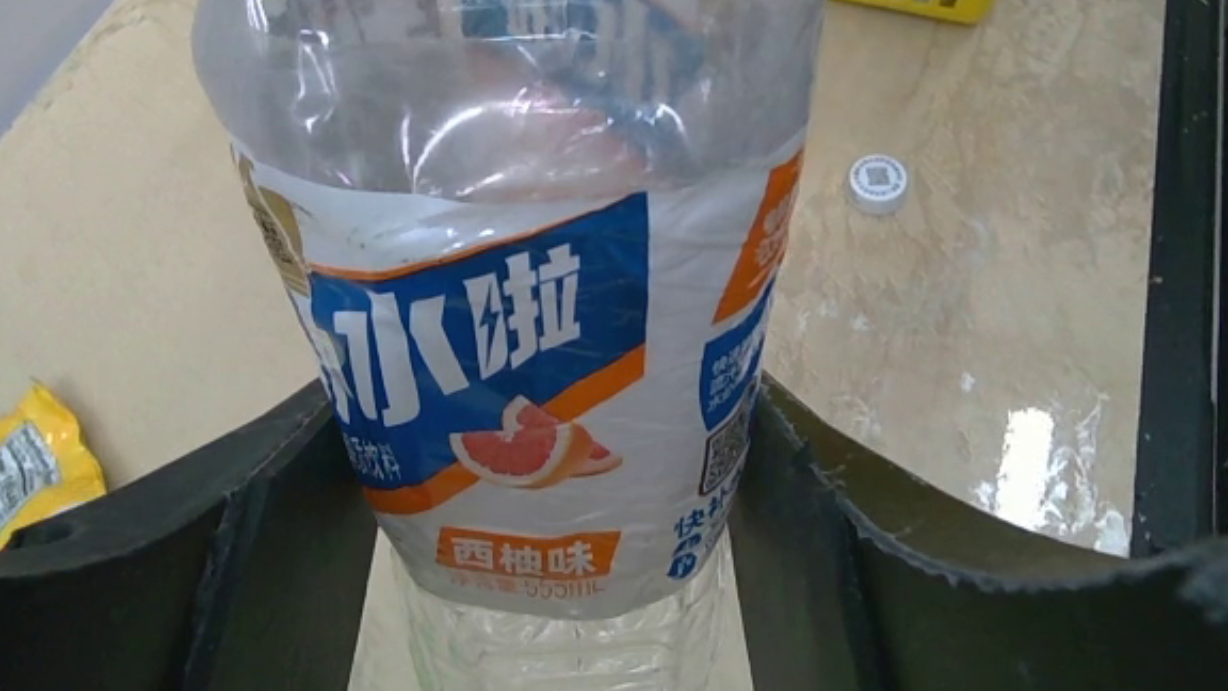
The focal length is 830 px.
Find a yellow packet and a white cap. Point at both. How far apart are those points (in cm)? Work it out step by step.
Yellow packet: at (22, 472), depth: about 41.5 cm
White cap: at (879, 180), depth: about 43.2 cm
Gap in the image plane: about 46.2 cm
Depth gap = 43.2 - 41.5 = 1.7 cm
Distance = sqrt(gap in the image plane^2 + depth gap^2) = sqrt(46.2^2 + 1.7^2) = 46.2 cm
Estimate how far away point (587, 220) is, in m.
0.074
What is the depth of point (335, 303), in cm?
8.5
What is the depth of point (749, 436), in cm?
11.8
